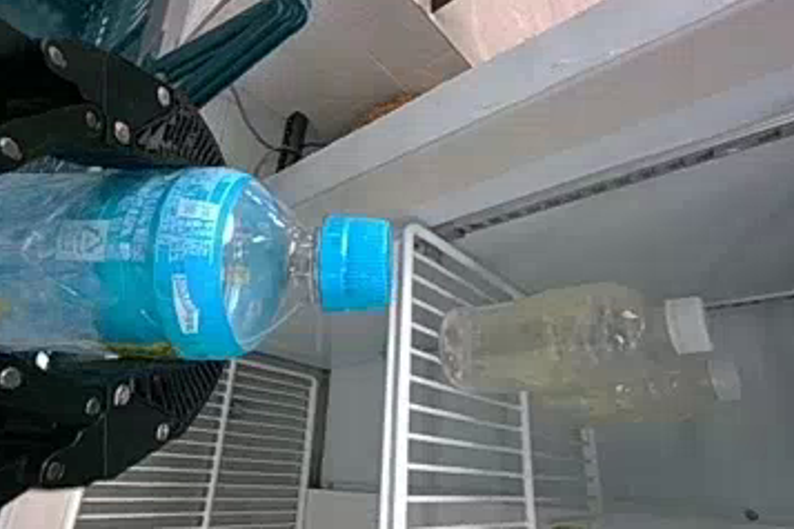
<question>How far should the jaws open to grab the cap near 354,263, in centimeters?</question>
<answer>2.3</answer>
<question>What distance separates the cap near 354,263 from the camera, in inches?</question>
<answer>6.2</answer>
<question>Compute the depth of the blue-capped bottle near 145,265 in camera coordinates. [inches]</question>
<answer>5.4</answer>
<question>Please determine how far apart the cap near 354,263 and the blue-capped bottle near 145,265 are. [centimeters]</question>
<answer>6.1</answer>
